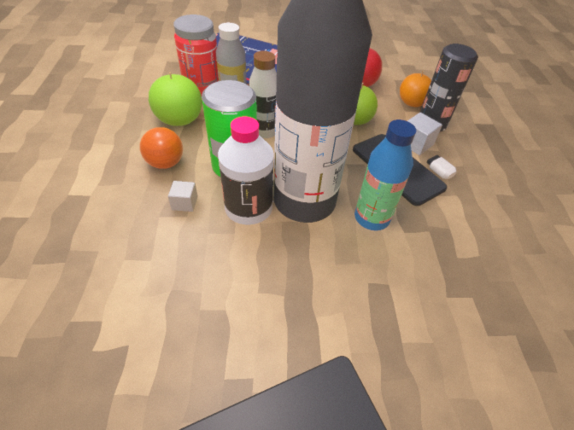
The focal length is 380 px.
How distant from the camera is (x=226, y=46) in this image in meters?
0.58

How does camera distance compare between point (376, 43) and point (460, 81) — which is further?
point (376, 43)

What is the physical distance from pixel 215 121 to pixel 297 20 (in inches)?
7.10

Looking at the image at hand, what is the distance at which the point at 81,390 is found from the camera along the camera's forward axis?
35.9 centimetres

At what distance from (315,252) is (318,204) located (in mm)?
60

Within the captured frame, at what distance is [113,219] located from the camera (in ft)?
1.60

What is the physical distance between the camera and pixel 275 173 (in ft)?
1.55

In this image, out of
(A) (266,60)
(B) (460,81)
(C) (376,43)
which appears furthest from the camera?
(C) (376,43)

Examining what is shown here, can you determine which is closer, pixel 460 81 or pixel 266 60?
pixel 266 60

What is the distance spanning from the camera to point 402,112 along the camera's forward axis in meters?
0.67

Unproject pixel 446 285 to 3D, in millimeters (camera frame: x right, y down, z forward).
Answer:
(192, 85, 444)

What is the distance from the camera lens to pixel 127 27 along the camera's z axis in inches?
32.33

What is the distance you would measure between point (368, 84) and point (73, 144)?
498mm

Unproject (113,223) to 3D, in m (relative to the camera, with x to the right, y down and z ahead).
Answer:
(-0.216, 0.010, 0.485)

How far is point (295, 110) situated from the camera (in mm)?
374

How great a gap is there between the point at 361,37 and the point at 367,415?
0.34 meters

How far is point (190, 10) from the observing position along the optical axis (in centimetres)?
89.4

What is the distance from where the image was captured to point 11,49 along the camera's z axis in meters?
0.74

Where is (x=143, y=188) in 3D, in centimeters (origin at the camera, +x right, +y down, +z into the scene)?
(-19.4, -3.7, 52.5)

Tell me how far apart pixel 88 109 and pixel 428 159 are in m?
0.55

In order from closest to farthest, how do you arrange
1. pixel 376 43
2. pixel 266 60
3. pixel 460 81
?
pixel 266 60
pixel 460 81
pixel 376 43

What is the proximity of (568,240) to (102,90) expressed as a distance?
2.513 feet
